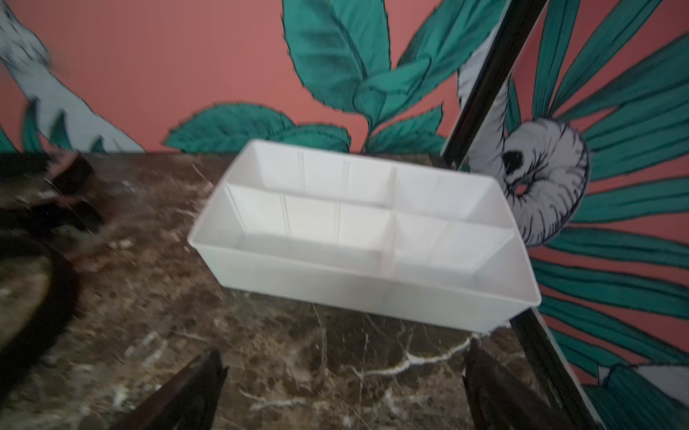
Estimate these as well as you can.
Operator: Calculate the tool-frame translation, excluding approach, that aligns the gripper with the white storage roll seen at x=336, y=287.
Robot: 0.006 m to the left; 0.069 m down.
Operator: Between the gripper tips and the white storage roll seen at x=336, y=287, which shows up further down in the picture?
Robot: The gripper tips.
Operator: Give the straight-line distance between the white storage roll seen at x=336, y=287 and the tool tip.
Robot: About 0.136 m.
